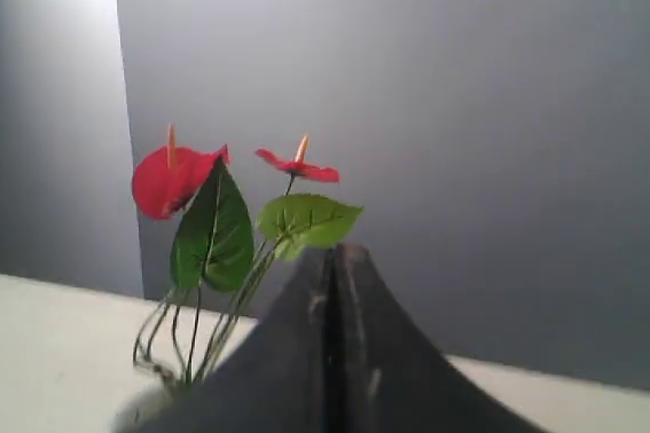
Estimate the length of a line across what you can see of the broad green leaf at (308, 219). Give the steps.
Actual size ≈ 8.9 cm
Opposite edges: (265, 236), (348, 205)
Apparent size = sqrt((348 - 265)^2 + (236 - 205)^2) = 89 px
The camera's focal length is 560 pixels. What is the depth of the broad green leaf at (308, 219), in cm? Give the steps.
Depth = focal length * actual size / apparent size = 560 * 8.9 / 89 = 56.0 cm
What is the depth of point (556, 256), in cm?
90.6
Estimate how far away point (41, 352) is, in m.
0.79
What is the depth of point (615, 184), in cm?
84.9
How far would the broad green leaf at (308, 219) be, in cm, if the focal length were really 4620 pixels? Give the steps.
Depth = focal length * actual size / apparent size = 4620 * 8.9 / 89 = 462.0 cm
